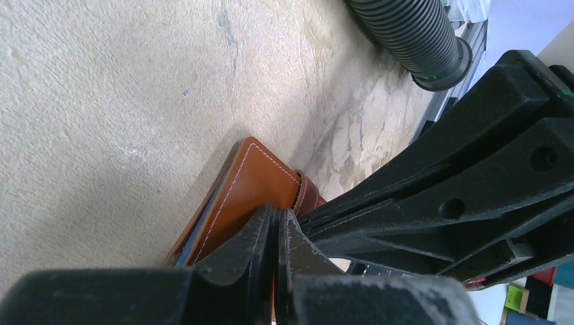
The distance between the camera and point x=539, y=287 comes out to 2.213 m.
Going straight from point x=116, y=171 to point x=447, y=115 covers 0.132 m.
The range from the camera to point x=356, y=125 is 0.236 m.
Point x=447, y=115 has a depth from the camera of 0.121 m.
The distance between the lens and point x=98, y=282 is 0.032 m.
